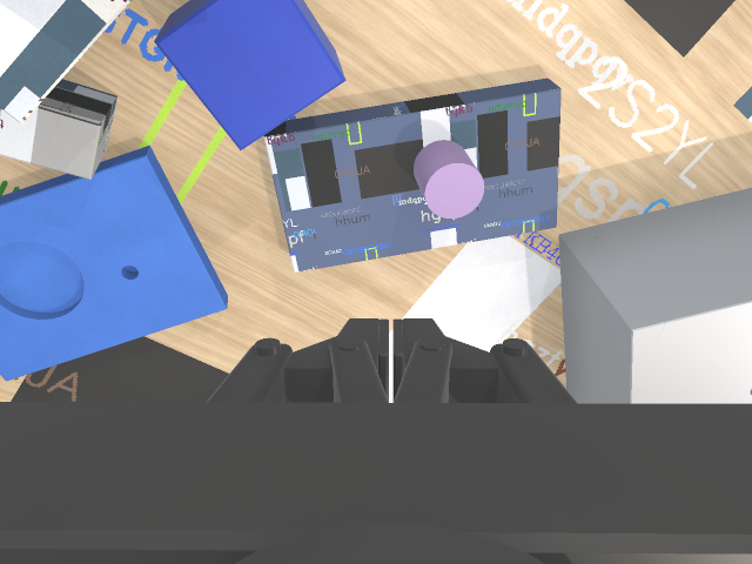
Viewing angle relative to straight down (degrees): 33°
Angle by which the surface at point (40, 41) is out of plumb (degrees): 90°
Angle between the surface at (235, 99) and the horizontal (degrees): 0°
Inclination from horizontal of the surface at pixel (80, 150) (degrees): 0°
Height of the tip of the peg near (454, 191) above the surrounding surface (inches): 1.0 inches
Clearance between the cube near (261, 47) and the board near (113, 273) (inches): 1.6 inches
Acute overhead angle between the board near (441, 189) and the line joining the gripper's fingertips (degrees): 6°
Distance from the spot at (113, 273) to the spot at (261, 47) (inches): 5.1 inches
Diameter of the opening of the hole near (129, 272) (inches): 0.3 inches
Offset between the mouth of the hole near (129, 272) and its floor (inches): 0.3 inches
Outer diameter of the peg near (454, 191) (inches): 0.9 inches
